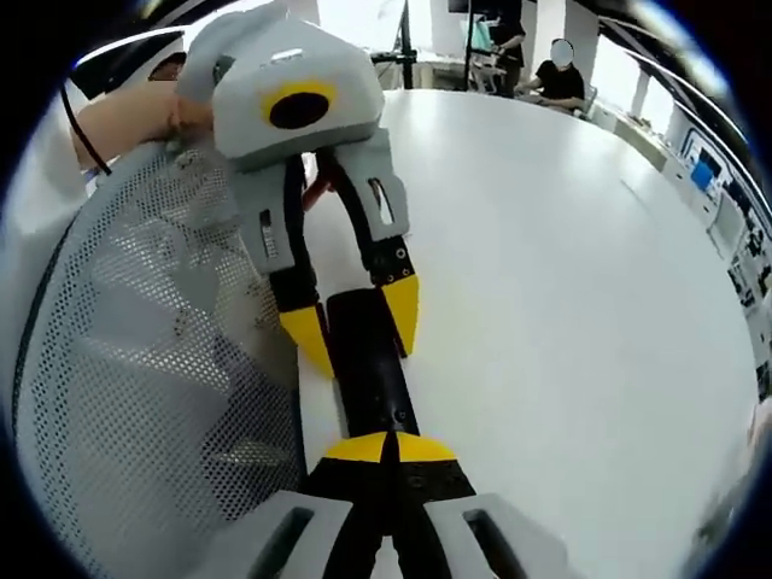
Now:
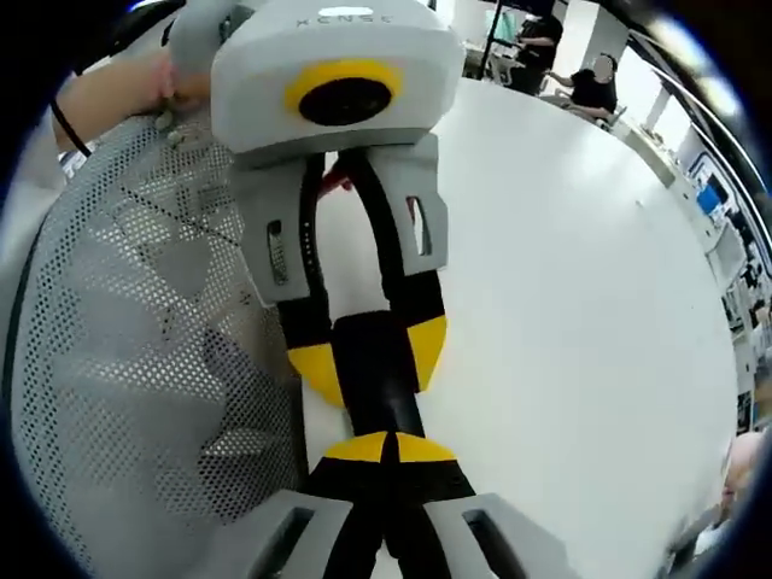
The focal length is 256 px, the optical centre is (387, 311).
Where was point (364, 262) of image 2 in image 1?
[352, 253]
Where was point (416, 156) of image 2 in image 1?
[371, 146]
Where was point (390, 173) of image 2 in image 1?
[352, 162]
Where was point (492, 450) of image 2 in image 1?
[489, 424]
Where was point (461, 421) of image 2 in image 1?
[452, 393]
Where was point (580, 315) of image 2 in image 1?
[573, 288]
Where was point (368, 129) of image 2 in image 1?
[326, 130]
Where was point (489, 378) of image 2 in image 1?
[478, 350]
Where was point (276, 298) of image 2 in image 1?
[268, 270]
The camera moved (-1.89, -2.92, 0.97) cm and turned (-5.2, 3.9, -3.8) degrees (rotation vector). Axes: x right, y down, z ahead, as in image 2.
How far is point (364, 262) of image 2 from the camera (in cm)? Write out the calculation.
In image 1: (352, 253)
Lens distortion: small
Without the rotation = (352, 253) rotated by (5.2, -3.9, 3.8) degrees = (338, 224)
Shift in y = 224 - 262 = -38 px
Pixels from centre = 224 - 311 = -87 px
Depth = (focal length * move down - pixels from centre * move ahead) / shift = (256 * (-2.92) - (-87) * 0.97) / (-38) = (-747.52 - (-84.39)) / (-38) = -663.13 / (-38) = 17.5 cm
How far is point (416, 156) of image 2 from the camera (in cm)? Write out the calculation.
In image 1: (371, 146)
Lens distortion: too large to triangulate
Depth: about 9.1 cm
